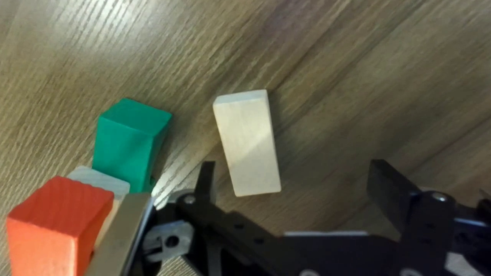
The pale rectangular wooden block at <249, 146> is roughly 0.028 m across.
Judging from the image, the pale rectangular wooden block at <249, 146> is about 0.061 m long.
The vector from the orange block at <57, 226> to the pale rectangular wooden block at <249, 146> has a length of 0.093 m.
